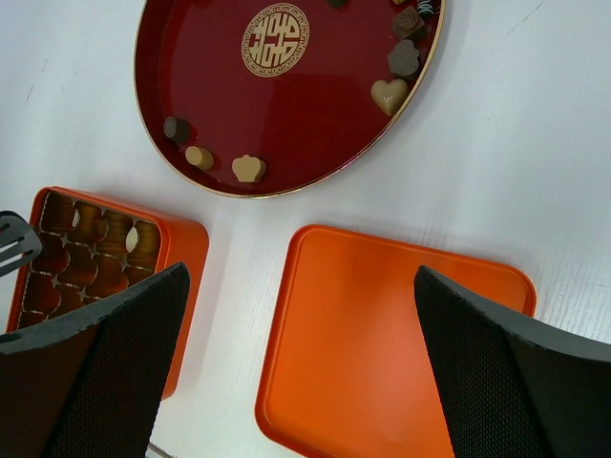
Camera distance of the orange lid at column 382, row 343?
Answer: about 290 millimetres
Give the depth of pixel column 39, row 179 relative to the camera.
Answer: about 471 millimetres
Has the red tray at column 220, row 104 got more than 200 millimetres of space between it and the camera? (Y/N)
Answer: Y
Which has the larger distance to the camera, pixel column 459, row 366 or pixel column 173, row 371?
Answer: pixel column 173, row 371
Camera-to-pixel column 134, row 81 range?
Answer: about 377 millimetres
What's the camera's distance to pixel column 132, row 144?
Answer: about 411 millimetres
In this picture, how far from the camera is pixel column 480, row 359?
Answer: about 93 millimetres
